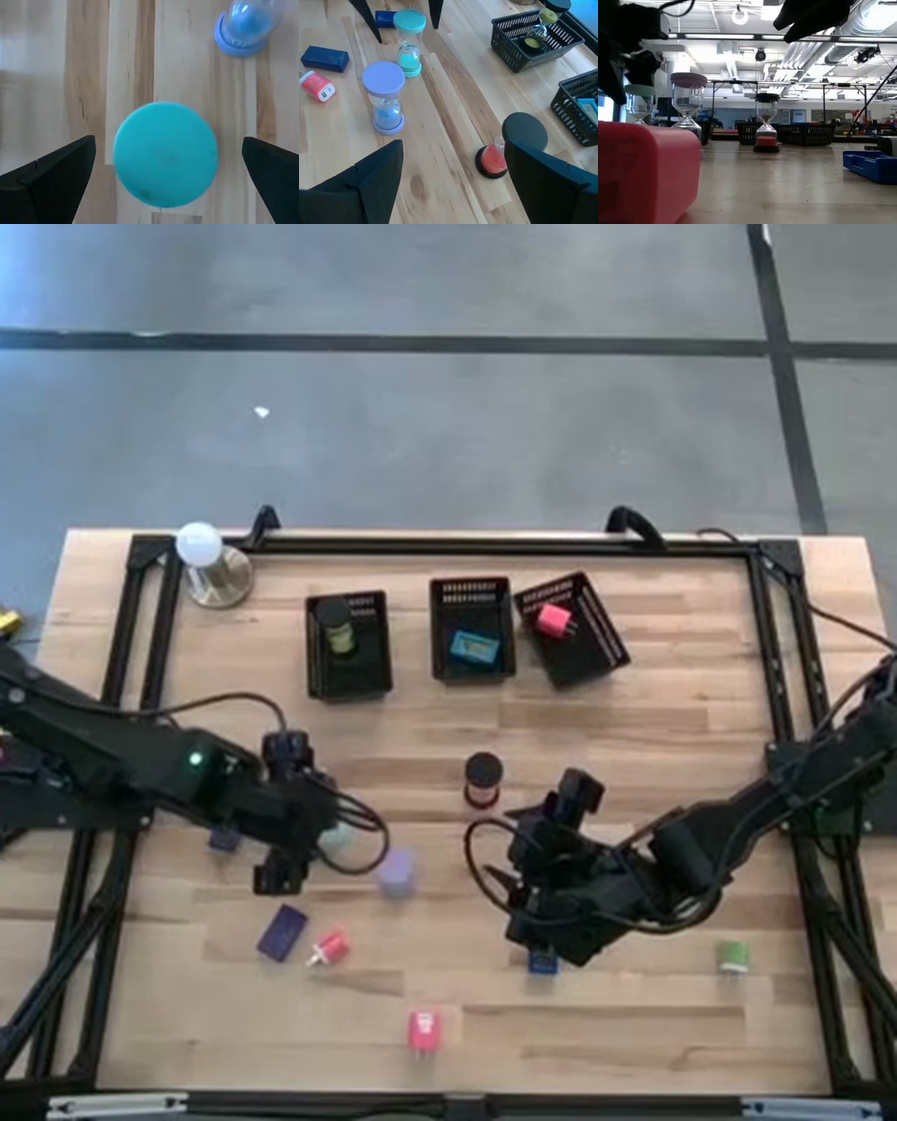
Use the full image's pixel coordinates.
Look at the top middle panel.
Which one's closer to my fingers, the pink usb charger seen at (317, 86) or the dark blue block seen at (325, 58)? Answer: the pink usb charger
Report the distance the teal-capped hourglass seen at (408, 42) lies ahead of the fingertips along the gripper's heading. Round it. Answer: 22 cm
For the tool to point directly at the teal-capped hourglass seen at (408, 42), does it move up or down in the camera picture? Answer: up
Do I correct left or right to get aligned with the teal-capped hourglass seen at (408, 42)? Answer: left
